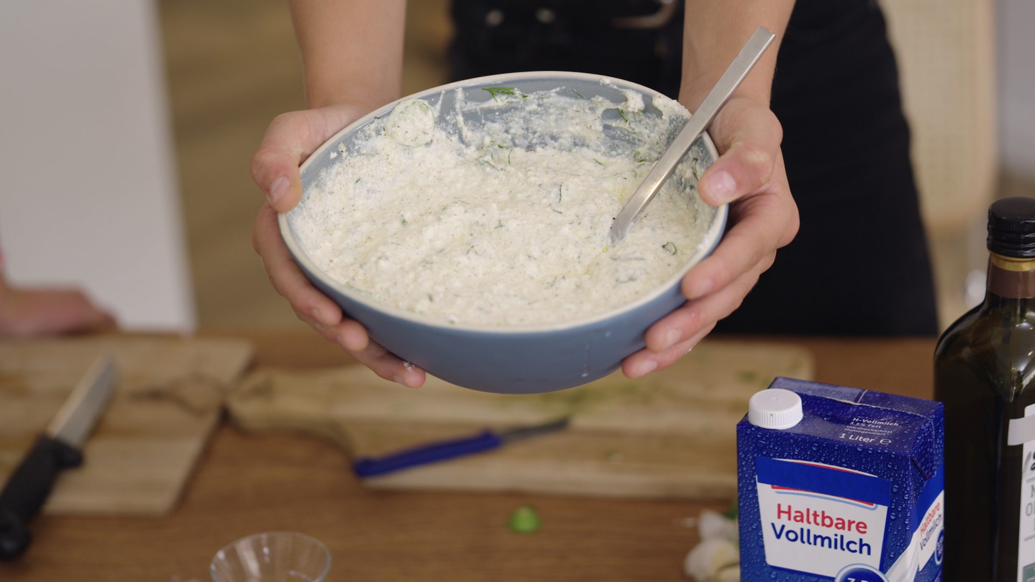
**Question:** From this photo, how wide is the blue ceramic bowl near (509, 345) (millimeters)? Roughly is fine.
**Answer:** 204 millimetres

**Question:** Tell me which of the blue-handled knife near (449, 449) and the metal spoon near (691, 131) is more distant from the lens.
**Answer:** the blue-handled knife

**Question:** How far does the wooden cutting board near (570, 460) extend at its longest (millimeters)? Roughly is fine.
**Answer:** 445 millimetres

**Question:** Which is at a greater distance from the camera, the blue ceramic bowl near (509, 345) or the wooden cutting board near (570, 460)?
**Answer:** the wooden cutting board

